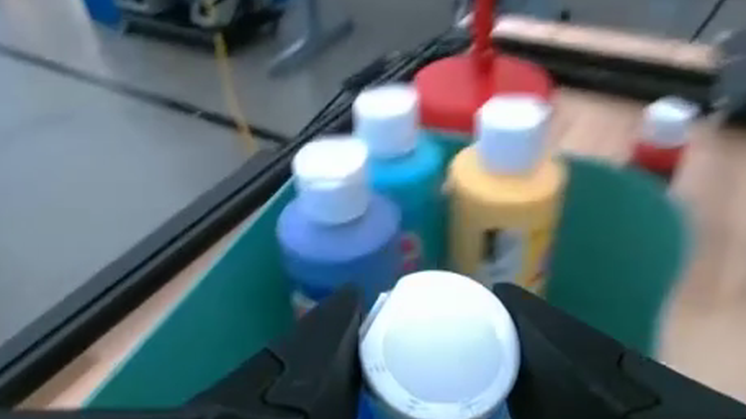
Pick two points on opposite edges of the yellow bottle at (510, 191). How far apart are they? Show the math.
Physical size ≈ 4.8 cm
Edges: (446, 178), (560, 201)
Size in the image = sqrt((560 - 446)^2 + (201 - 178)^2) = 116 px
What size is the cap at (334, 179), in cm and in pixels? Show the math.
Physical size ≈ 2.6 cm
Edges: (295, 181), (366, 178)
Size in the image = sqrt((366 - 295)^2 + (181 - 178)^2) = 71 px
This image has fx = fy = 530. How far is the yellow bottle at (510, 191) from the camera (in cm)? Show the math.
Depth = focal length * physical size / size in the image = 530 * 4.8 / 116 = 21.9 cm
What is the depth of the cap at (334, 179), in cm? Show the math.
Depth = focal length * physical size / size in the image = 530 * 2.6 / 71 = 19.4 cm
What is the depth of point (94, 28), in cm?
329.6
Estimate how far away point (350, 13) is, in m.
3.224
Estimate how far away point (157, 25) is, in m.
2.948
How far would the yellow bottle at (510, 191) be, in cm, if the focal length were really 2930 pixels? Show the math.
Depth = focal length * physical size / size in the image = 2930 * 4.8 / 116 = 121.2 cm
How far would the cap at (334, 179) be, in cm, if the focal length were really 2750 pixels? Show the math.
Depth = focal length * physical size / size in the image = 2750 * 2.6 / 71 = 100.7 cm
